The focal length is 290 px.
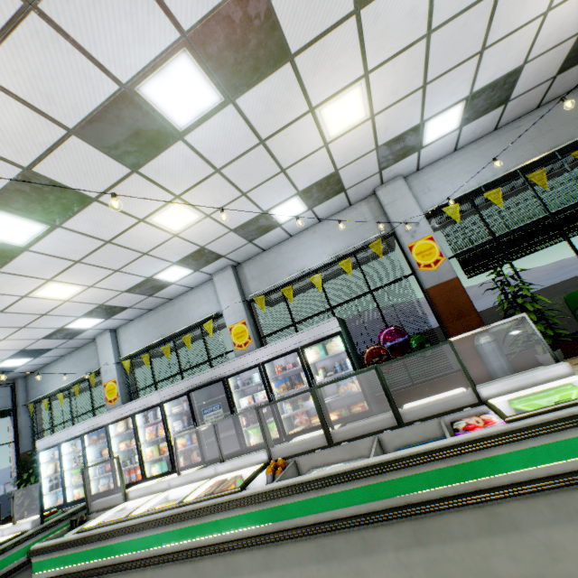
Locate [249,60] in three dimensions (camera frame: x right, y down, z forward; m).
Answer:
(-0.47, -2.72, 3.43)

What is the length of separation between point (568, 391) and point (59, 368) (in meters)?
14.0

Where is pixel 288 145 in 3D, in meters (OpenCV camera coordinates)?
(-0.01, -2.43, 4.91)

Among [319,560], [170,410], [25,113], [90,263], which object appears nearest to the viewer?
[319,560]

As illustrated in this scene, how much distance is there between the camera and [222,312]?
8.60 m

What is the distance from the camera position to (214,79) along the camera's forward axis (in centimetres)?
350

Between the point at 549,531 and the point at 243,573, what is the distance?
195cm

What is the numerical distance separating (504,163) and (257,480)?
25.8ft

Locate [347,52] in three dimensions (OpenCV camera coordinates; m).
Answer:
(0.76, -3.07, 3.76)

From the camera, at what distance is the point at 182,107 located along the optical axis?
368cm

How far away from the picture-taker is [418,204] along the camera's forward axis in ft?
23.0

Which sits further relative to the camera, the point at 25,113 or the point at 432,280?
the point at 432,280

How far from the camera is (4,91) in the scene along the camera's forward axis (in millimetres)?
2918

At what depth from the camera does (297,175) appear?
18.8 feet

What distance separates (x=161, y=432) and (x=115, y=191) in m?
6.08

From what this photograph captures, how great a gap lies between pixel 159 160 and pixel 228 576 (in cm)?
481

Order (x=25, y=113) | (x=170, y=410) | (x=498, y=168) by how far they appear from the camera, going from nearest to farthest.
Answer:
(x=25, y=113)
(x=498, y=168)
(x=170, y=410)

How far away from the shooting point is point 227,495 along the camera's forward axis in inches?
85.7

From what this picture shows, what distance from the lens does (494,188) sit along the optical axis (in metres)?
6.61

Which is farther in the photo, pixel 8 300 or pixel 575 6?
pixel 8 300

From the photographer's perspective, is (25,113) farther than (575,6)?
No

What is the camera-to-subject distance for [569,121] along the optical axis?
20.2ft

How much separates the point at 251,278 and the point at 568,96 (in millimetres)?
8383
